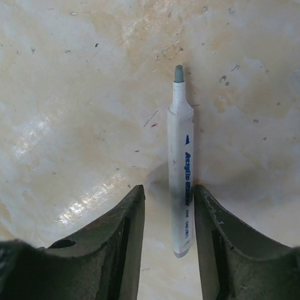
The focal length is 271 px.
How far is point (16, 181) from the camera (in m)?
0.175
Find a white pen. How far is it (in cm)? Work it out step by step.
Location: (180, 159)
Edge pixels: (168, 161), (192, 161)
Apparent span = 192 - 168 = 24 px
Real span: about 1.2 cm
Depth = focal length * real span / apparent span = 271 * 1.2 / 24 = 13.5 cm
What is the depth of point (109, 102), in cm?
13.6
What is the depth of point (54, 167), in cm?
16.3
